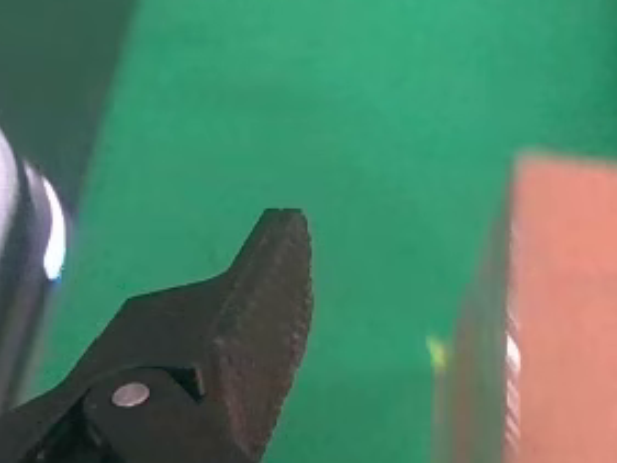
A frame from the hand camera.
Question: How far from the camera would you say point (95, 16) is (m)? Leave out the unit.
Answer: 0.519

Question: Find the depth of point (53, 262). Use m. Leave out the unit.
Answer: 0.478

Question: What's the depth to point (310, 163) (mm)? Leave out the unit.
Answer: 484

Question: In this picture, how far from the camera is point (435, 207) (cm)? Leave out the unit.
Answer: 46.8

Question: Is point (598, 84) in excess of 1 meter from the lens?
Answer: No

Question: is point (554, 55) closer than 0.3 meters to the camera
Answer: No

